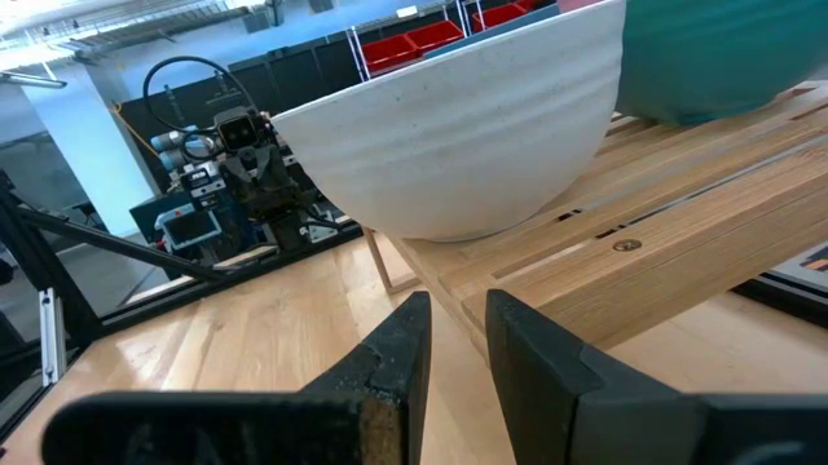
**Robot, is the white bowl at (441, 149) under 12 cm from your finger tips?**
Yes

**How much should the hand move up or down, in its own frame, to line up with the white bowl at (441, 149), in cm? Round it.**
4 up

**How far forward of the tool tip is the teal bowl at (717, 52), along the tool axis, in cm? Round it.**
11

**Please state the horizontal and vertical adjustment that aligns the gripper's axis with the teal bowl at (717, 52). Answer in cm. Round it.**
12 right, 7 up

